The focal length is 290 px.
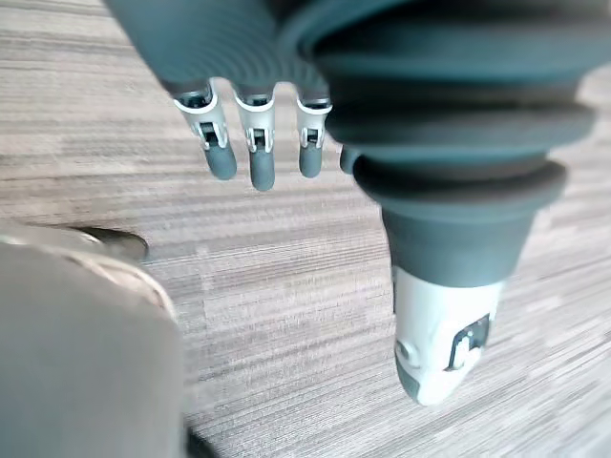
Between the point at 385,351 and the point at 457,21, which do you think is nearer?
the point at 457,21

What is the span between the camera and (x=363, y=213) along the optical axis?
625 millimetres

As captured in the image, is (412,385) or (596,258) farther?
(596,258)

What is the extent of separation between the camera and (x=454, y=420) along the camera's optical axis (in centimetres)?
69.4

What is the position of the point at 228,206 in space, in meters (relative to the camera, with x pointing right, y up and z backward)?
(-0.156, 0.055, -0.530)

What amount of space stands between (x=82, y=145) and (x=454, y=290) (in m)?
0.583

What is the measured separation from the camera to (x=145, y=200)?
0.487 metres

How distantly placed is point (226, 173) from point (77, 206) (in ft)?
1.407

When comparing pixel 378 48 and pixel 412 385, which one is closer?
pixel 378 48

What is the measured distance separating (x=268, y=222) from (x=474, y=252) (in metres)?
0.509

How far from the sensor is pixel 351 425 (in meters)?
0.604

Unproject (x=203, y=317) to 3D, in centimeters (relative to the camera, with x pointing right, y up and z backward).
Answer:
(-19.4, -14.3, -51.1)

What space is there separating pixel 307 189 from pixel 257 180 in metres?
0.403

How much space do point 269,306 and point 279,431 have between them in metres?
0.240

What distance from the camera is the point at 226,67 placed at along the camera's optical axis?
7.6 cm

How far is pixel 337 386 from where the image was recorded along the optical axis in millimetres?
596

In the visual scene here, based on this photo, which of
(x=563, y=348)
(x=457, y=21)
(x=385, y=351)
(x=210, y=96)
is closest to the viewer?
(x=457, y=21)

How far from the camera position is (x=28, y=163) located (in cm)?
43.6

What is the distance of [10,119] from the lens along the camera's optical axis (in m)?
0.428

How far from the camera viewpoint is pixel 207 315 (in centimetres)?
51.3

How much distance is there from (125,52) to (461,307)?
0.633m

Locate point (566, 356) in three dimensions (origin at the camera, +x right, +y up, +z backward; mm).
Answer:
(740, -352, -842)

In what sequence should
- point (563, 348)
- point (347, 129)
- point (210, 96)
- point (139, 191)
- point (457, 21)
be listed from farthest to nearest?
point (563, 348) → point (139, 191) → point (210, 96) → point (347, 129) → point (457, 21)
